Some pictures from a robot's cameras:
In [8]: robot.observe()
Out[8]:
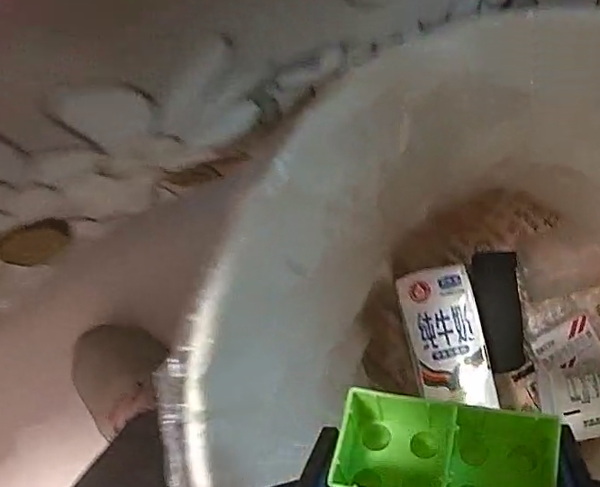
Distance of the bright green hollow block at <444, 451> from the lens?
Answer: Approximately 10 cm
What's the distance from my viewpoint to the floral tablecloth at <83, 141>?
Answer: Approximately 8 cm
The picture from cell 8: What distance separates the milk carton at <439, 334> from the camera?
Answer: Approximately 34 cm
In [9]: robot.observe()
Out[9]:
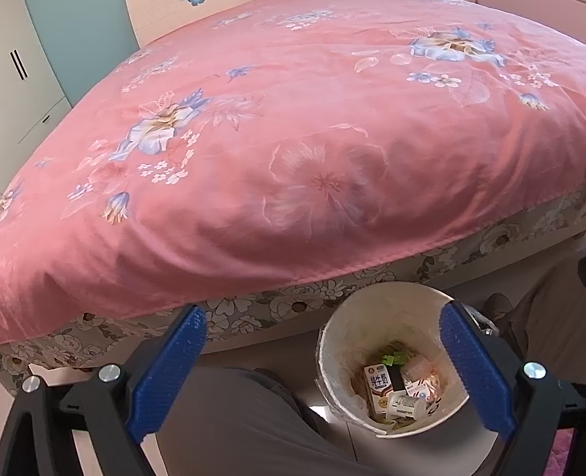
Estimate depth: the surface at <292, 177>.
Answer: Approximately 36 cm
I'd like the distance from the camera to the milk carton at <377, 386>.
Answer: Approximately 60 cm
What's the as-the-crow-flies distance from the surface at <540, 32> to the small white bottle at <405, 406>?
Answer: Approximately 96 cm
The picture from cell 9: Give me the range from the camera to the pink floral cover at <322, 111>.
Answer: Approximately 40 cm
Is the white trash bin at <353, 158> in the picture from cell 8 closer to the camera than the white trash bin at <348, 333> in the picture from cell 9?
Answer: Yes
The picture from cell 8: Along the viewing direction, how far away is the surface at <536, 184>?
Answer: Approximately 30 cm
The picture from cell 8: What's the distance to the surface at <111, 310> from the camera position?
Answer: Approximately 44 cm
